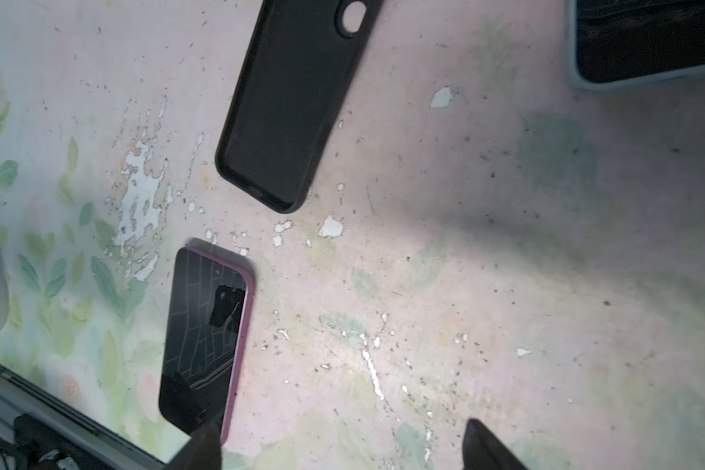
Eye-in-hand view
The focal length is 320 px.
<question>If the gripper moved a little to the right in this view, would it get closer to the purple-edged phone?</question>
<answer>No</answer>
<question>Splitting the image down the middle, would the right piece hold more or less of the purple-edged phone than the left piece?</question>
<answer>Less</answer>
